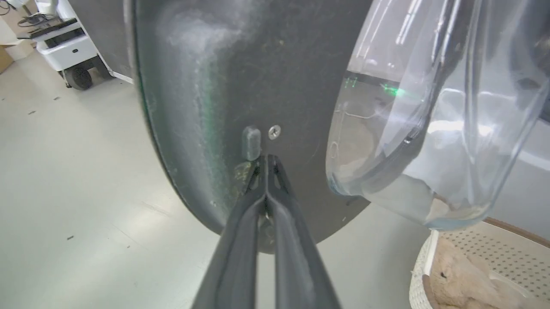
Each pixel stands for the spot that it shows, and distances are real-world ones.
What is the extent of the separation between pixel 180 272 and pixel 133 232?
0.773ft

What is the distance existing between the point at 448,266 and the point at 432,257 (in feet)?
0.157

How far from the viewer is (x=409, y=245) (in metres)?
0.522

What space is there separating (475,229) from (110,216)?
1.054 metres

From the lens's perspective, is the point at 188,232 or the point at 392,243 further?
the point at 188,232

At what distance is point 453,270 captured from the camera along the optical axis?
0.377 meters

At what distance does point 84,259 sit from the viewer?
2.058 ft

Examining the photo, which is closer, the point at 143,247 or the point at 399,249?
the point at 399,249

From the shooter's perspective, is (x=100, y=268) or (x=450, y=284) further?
(x=100, y=268)

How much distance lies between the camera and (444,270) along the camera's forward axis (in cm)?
38.7

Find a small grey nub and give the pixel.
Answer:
(252, 141)

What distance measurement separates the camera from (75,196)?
77.5 centimetres

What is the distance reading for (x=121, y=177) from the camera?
82.1 centimetres

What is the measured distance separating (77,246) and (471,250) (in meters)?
1.104

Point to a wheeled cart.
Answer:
(64, 47)

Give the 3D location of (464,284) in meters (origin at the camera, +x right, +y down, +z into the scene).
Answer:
(0.348, 0.247, 0.358)

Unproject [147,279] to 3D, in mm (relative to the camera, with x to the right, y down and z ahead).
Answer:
(-348, 362, 567)

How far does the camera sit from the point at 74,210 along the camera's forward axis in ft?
2.462

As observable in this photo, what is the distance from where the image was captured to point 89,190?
2.611 ft
